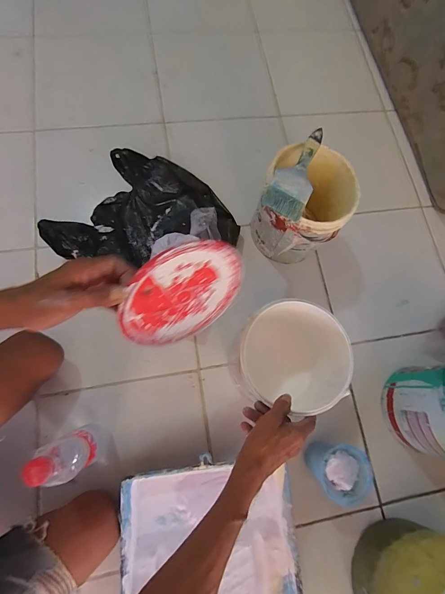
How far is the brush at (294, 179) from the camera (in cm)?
55.3
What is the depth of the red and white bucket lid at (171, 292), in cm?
40.8
